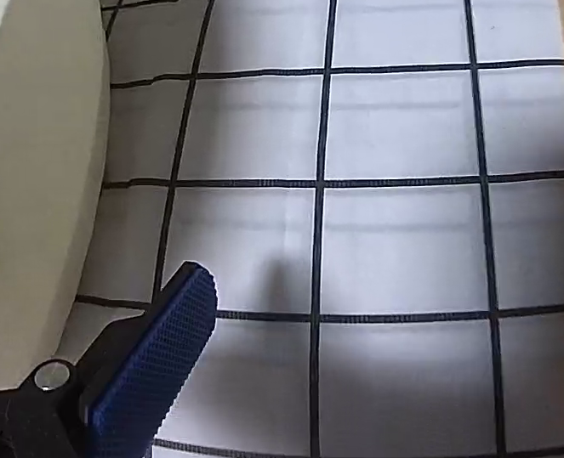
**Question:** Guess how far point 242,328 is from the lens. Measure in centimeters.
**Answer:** 14.3 centimeters

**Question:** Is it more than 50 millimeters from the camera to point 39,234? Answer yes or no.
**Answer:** yes

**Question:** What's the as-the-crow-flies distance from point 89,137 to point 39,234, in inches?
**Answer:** 1.4 inches

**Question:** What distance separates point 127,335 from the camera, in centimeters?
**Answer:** 9.4 centimeters

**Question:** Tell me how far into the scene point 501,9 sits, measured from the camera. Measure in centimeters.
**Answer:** 15.1 centimeters

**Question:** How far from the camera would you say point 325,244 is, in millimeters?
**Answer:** 144 millimeters

